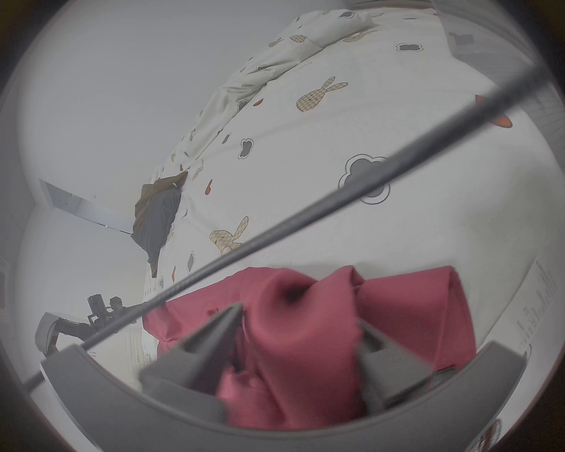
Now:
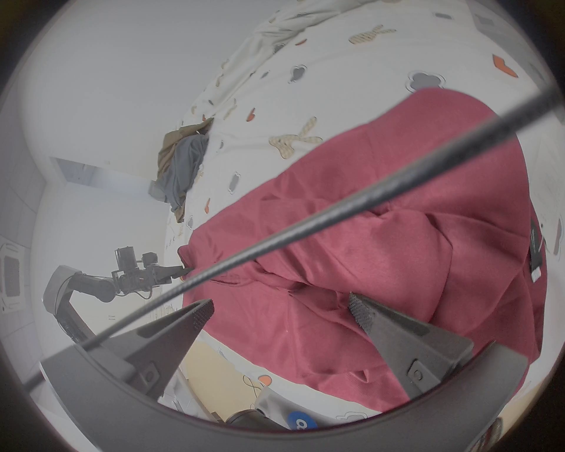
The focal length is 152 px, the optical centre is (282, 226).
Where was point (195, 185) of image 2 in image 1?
[167, 244]
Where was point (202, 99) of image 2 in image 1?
[180, 149]
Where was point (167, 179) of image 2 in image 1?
[142, 234]
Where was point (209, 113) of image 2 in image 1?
[185, 164]
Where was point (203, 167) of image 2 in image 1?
[174, 227]
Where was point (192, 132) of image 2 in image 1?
[166, 187]
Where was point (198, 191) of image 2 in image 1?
[168, 252]
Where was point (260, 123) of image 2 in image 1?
[212, 203]
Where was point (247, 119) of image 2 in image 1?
[205, 191]
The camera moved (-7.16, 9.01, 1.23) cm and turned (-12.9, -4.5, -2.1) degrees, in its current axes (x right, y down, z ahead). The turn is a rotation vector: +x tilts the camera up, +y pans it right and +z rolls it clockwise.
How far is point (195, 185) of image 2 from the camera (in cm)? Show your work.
Match in image 1: (167, 244)
Lens distortion: too large to triangulate
Depth: about 51.5 cm
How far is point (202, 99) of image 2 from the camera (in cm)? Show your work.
Match in image 1: (180, 149)
Lens distortion: too large to triangulate
Depth: about 64.4 cm
